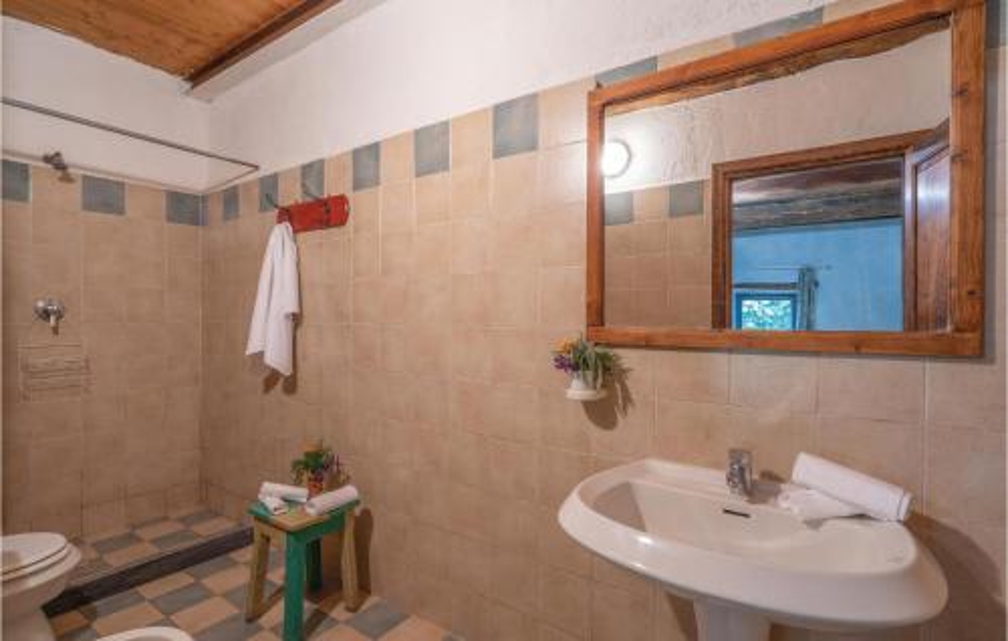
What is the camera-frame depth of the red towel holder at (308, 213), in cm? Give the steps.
Edge pixels: (276, 220), (349, 209)
Real span across the view ≈ 32.3 cm
Span in the image = sqrt((349 - 276)^2 + (220 - 209)^2) = 74 px
Focal length ≈ 480 px
Distance from the camera = focal length * real span / span in the image = 480 * 32.3 / 74 = 209.5 cm
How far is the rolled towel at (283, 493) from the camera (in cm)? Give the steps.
Edge pixels: (258, 488), (309, 495)
Real span across the view ≈ 19.5 cm
Span in the image = sqrt((309 - 258)^2 + (495 - 488)^2) = 51 px
Distance from the camera = focal length * real span / span in the image = 480 * 19.5 / 51 = 183.5 cm
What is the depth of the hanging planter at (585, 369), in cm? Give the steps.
Edge pixels: (552, 362), (618, 362)
Real span across the view ≈ 18.6 cm
Span in the image = 618 - 552 = 66 px
Distance from the camera = focal length * real span / span in the image = 480 * 18.6 / 66 = 135.3 cm
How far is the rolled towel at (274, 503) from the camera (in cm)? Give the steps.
Edge pixels: (261, 495), (280, 513)
Real span across the view ≈ 9.9 cm
Span in the image = sqrt((280 - 261)^2 + (513 - 495)^2) = 26 px
Distance from the camera = focal length * real span / span in the image = 480 * 9.9 / 26 = 182.8 cm
